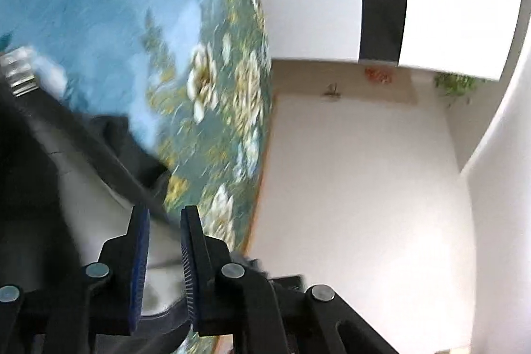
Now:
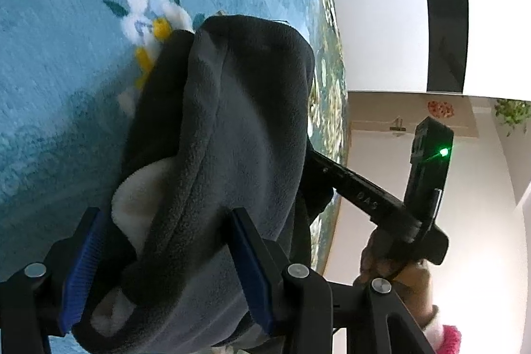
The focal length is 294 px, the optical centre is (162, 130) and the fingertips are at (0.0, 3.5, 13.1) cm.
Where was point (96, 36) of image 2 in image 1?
out of view
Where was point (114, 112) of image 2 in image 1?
out of view
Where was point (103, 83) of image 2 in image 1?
out of view
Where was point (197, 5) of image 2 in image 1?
[0, 25]
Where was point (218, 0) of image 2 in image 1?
[35, 10]
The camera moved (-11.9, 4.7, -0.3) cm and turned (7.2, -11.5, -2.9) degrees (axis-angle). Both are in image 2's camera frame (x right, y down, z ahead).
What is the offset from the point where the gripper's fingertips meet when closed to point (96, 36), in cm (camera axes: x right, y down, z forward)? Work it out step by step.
Same point in image 1: out of view, so can't triangulate
Depth: about 16.7 cm
Right of the camera: about -4.0 cm
Down from the camera: about -5.6 cm
From the fingertips = (right, down, depth) - fingertips = (-4.0, -5.6, 16.7) - (0.0, 3.5, 13.1) = (-4.0, -9.1, 3.6) cm
Between the fingers? no
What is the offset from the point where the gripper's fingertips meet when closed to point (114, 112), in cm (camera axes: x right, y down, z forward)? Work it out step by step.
Same point in image 1: out of view, so can't triangulate
Depth: about 18.1 cm
Right of the camera = (x - centre x) * depth / focal length = (114 - 162) * 18.1 / 294 = -3.0 cm
Down from the camera = (y - centre y) * depth / focal length = (112 - 130) * 18.1 / 294 = -1.1 cm
From the fingertips = (right, down, depth) - fingertips = (-3.0, -1.1, 18.1) - (0.0, 3.5, 13.1) = (-3.0, -4.6, 5.0) cm
Between the fingers? no
